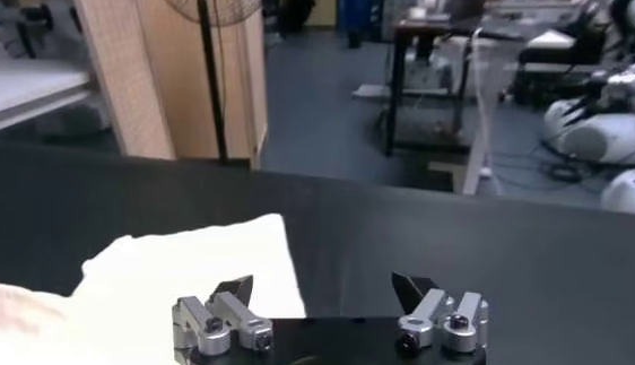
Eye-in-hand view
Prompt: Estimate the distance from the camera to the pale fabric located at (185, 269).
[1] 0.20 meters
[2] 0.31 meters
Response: 2

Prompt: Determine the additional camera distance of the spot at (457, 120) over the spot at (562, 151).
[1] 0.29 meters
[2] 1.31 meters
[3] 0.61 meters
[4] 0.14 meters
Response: 3

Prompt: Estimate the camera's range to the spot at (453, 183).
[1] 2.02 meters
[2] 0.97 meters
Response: 1

